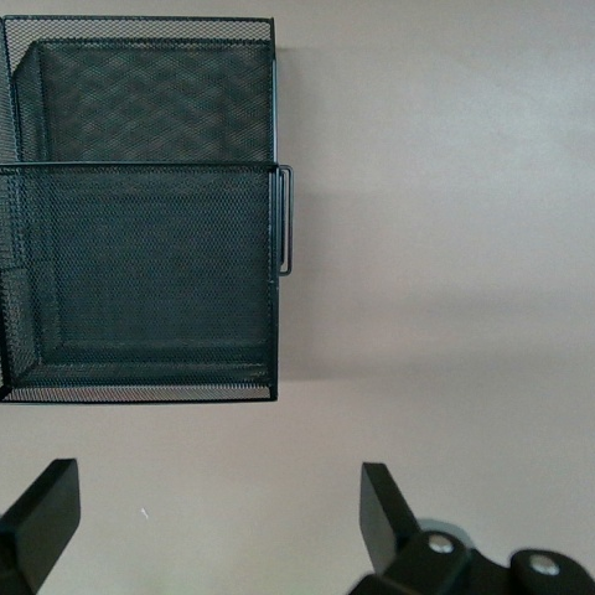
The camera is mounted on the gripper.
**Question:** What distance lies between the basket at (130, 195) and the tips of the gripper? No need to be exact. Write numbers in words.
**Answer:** Four hundred fourteen millimetres.

